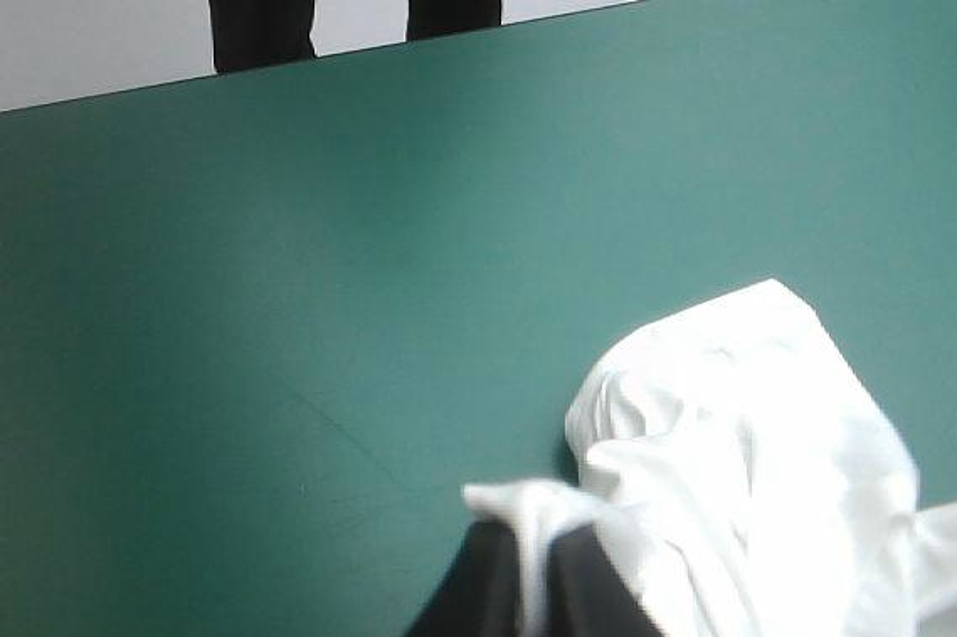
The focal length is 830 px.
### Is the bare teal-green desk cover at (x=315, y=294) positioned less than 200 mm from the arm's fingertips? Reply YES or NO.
NO

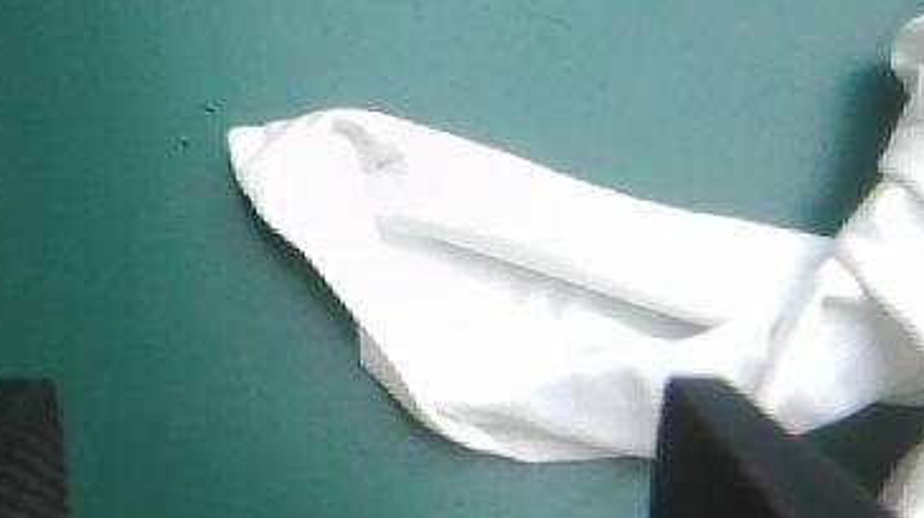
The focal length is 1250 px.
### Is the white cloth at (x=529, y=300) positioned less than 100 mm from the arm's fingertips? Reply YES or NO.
NO

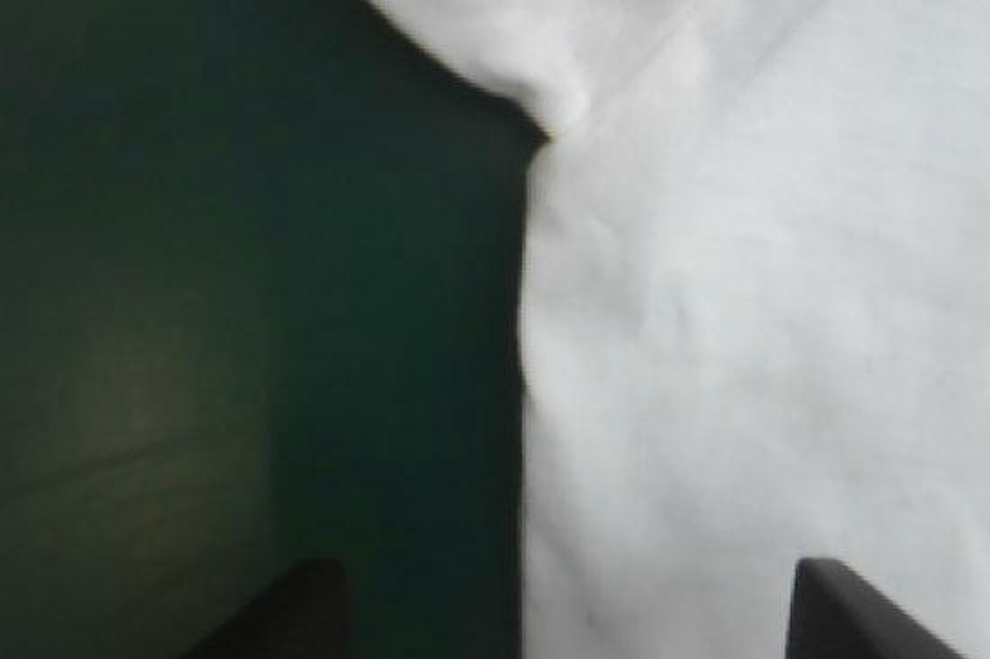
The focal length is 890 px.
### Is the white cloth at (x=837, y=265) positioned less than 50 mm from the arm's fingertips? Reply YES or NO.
NO

